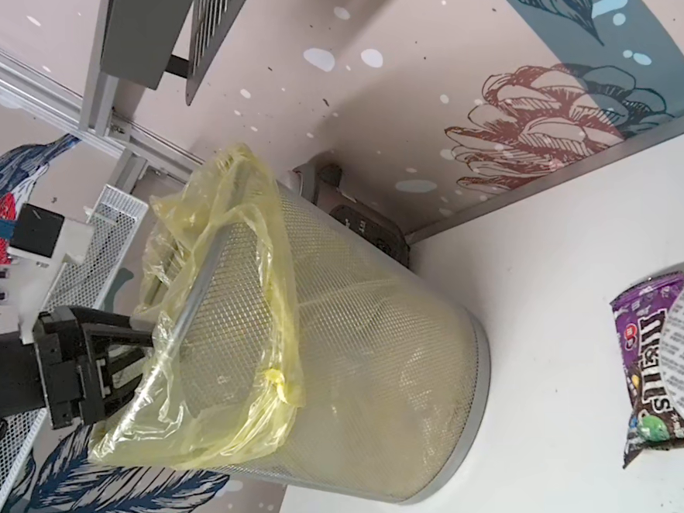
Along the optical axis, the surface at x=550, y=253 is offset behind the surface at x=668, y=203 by 10 cm.
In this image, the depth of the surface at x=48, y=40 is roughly 72 cm.
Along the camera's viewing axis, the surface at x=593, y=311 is 41 cm out.
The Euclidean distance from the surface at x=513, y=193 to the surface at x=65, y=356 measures 48 cm.
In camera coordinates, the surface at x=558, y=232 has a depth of 49 cm.
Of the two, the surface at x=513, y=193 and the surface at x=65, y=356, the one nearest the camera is the surface at x=65, y=356.
